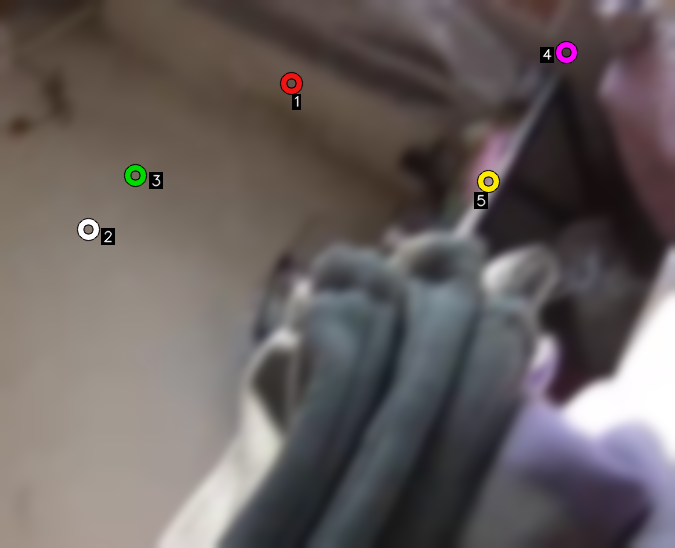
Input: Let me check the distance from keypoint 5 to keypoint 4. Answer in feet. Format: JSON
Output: {"answer_ft": 1.6}
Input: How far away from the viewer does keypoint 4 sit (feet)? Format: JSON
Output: {"answer_ft": 5.3}
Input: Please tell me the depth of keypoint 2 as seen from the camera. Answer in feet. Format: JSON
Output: {"answer_ft": 6.0}
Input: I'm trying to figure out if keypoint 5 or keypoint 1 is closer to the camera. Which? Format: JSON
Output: {"answer": "keypoint 5"}
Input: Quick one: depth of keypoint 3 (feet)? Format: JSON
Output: {"answer_ft": 6.4}
